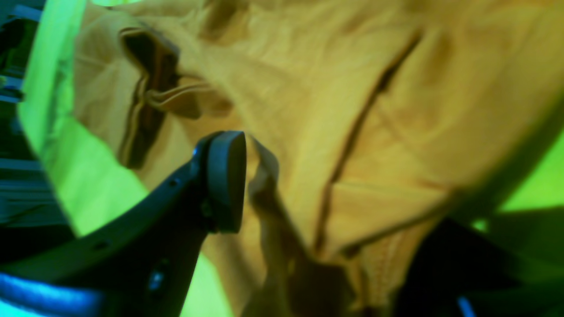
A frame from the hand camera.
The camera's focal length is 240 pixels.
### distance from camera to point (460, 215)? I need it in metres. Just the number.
0.081

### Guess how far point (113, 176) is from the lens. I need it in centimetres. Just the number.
23.6

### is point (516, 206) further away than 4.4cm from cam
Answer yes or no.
Yes

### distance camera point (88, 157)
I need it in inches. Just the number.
11.0

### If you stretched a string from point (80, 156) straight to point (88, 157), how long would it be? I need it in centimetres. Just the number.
2.5

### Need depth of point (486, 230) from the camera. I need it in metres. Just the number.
0.077

